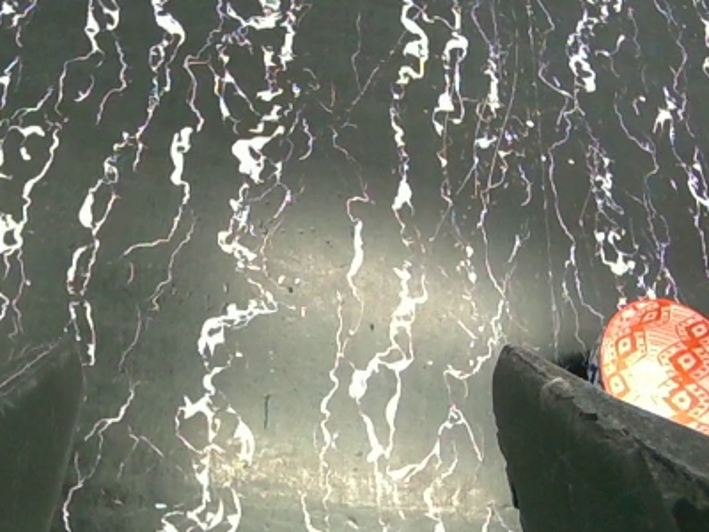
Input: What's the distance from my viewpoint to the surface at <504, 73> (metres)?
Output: 0.649 metres
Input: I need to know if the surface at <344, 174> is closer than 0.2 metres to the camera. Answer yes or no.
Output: no
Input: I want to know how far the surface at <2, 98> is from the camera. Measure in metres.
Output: 0.494 metres
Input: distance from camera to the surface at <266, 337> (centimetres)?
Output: 47.7 centimetres
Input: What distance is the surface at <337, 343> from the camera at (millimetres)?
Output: 490 millimetres
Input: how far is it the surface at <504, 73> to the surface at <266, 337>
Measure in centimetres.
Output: 34.6 centimetres
